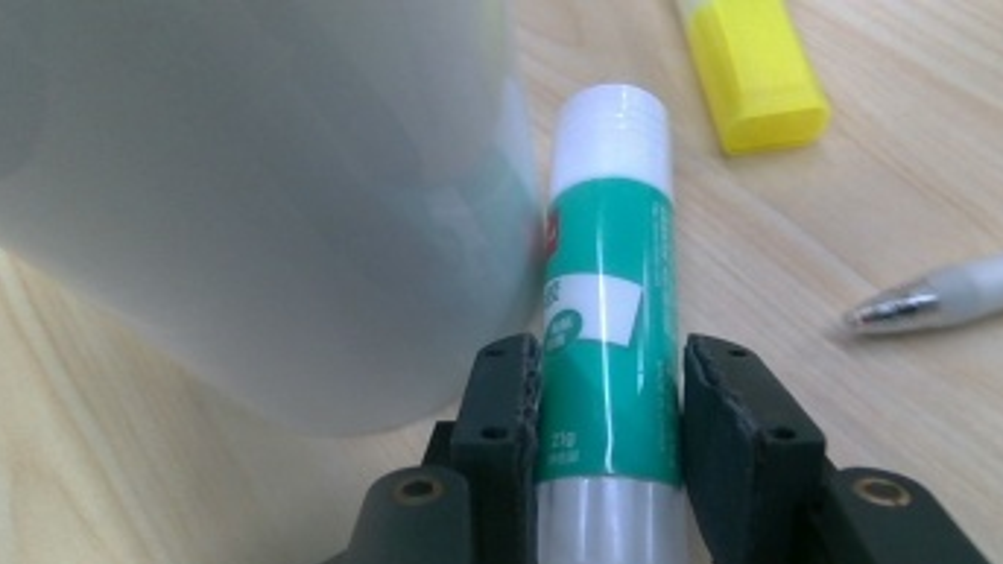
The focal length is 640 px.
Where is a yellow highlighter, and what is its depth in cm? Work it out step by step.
Pixel: (758, 80)
Opposite edges: (704, 83), (801, 52)
Size in the image = √((801 − 704)² + (83 − 52)²) = 102 px
Actual size ≈ 2.2 cm
Distance from the camera = focal length × actual size ÷ size in the image = 640 × 2.2 ÷ 102 = 13.8 cm
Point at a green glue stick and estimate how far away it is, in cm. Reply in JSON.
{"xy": [612, 547], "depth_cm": 8.1}
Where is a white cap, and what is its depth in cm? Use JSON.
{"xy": [612, 144], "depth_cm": 11.5}
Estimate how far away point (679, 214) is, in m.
0.14
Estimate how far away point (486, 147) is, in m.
0.09
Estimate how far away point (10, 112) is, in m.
0.05
